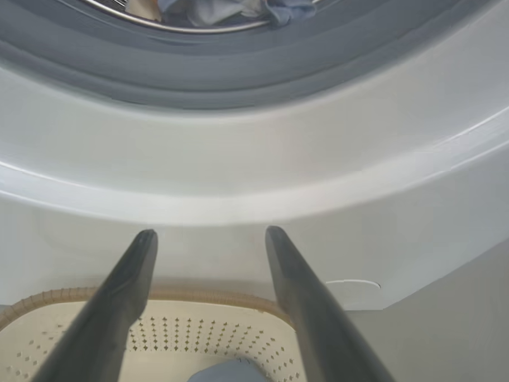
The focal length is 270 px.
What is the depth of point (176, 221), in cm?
19.7
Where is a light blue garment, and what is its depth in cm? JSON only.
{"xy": [234, 378], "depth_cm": 28.1}
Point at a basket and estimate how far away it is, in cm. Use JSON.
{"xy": [200, 328], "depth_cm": 29.1}
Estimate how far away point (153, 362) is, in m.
0.33
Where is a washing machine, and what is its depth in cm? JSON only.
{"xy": [76, 124], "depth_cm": 15.6}
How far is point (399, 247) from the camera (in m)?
0.24
